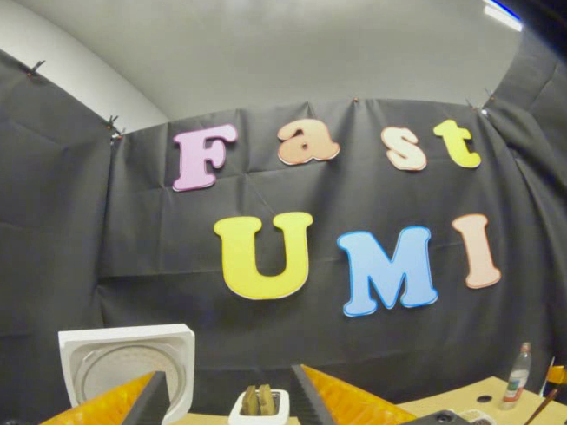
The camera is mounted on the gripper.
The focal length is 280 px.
depth reading for the point at (326, 272) (centimetres): 91
estimated depth of the point at (63, 263) (centimetres): 77
viewer distance to the point at (168, 338) (centimetres): 40
the point at (141, 124) farther than the point at (125, 175) by (centimetres): 118
measured depth of the point at (135, 199) (centimetres): 109
the point at (135, 199) distance from the point at (63, 263) (centimetres): 45
the point at (284, 200) observed depth (centimetres): 103
the point at (125, 175) distance from the point at (168, 338) (centimetres): 103
